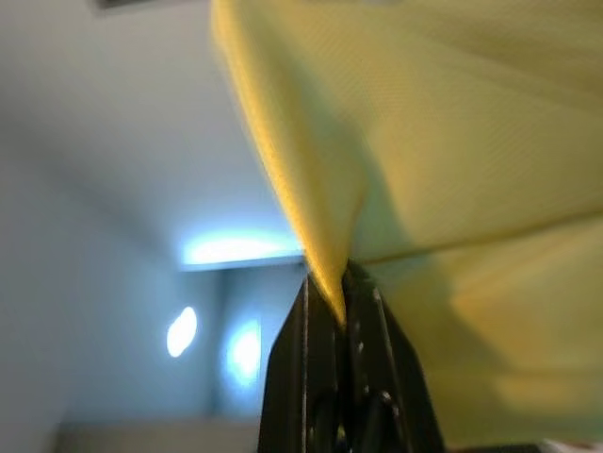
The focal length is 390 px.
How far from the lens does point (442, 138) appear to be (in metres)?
0.098

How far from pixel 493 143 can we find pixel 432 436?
71 mm

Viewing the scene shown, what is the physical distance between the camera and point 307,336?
0.249 feet

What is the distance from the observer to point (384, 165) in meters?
0.100

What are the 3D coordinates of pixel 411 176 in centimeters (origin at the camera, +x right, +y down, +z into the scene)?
(2.8, -1.3, 10.1)

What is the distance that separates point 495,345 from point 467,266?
0.072ft

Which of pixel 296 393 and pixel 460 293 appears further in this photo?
pixel 460 293

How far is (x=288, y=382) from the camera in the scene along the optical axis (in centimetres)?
6.8

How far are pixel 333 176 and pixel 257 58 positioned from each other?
0.031 m

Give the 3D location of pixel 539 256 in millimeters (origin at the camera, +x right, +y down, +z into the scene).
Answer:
(63, 8, 103)

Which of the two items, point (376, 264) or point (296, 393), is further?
point (376, 264)

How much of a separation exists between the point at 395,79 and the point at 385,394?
71mm

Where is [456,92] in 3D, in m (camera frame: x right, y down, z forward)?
(0.038, -0.033, 0.095)

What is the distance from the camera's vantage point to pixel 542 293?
10.2 cm

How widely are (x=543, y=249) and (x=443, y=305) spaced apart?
1.22 inches

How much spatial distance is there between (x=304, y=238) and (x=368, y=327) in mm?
23

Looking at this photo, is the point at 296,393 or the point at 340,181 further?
the point at 340,181

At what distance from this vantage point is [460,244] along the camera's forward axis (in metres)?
0.104

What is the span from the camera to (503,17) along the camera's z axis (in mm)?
91

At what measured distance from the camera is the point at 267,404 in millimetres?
70

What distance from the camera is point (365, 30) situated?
3.53 inches
